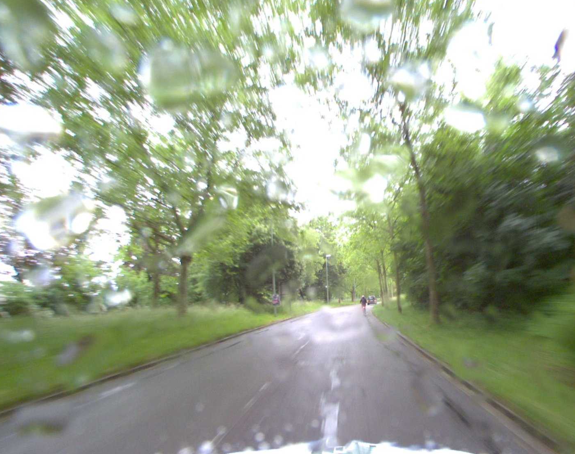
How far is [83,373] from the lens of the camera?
8.20 metres

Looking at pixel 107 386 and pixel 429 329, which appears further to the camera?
pixel 429 329

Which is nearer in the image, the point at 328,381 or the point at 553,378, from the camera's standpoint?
the point at 553,378

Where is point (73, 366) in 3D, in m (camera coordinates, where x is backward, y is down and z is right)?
(-9.65, 3.27, -4.95)

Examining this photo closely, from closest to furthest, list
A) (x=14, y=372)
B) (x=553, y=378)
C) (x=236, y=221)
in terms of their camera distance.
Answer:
(x=553, y=378) < (x=14, y=372) < (x=236, y=221)

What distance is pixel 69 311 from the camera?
115 feet

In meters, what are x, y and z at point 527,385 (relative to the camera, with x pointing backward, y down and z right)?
(-4.73, 2.08, 3.25)

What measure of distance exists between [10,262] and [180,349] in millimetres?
29069

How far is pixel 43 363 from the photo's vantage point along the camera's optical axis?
978 centimetres

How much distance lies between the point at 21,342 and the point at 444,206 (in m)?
16.0

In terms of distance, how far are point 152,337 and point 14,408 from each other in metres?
10.1

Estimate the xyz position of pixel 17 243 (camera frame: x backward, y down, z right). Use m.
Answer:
(-32.60, 1.49, -19.69)

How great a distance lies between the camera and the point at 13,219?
112ft

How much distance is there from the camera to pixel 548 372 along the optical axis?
5834mm

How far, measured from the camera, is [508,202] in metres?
12.7

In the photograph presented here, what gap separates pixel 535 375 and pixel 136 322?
1485cm

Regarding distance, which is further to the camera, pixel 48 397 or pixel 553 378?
pixel 48 397

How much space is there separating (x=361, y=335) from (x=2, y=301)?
25086 mm

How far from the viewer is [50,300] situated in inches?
1383

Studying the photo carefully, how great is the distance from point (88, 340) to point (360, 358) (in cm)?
893

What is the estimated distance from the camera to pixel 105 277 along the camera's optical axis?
40.0 m

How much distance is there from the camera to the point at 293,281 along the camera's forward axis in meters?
40.6

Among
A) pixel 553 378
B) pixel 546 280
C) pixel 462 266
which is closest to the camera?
pixel 553 378
